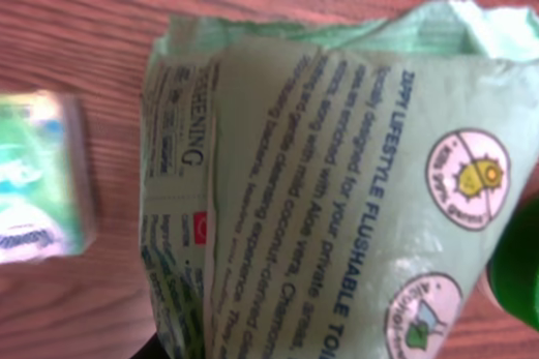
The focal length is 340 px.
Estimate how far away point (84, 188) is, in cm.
16.4
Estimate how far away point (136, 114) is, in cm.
17.0
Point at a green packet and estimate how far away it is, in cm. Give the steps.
Location: (7, 135)
Edge pixels: (2, 94), (25, 260)
Size in the image = √((25 − 2)² + (260 − 94)²) = 168 px
True size ≈ 7.2 cm
Distance = focal length × true size ÷ size in the image = 340 × 7.2 ÷ 168 = 14.6 cm
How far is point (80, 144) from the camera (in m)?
0.16
